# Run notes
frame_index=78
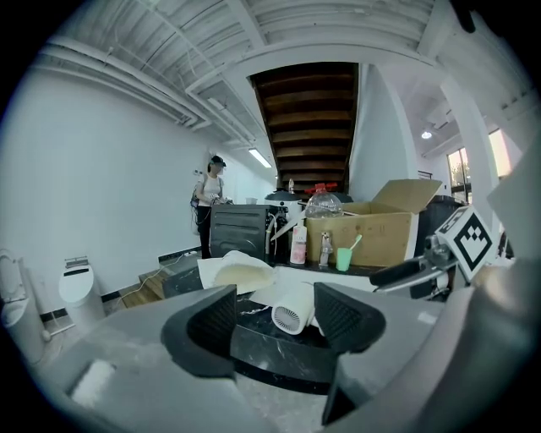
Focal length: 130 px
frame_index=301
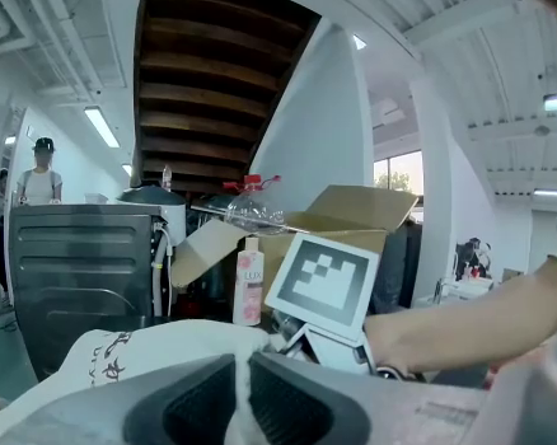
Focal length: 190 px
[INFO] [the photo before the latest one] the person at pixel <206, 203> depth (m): 1.56
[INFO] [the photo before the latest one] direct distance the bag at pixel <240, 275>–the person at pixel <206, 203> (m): 1.48
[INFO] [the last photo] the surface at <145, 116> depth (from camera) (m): 1.41
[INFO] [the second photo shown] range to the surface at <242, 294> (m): 0.41
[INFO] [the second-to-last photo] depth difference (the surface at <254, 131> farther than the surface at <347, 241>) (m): 1.83
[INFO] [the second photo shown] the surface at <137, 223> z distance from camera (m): 0.46
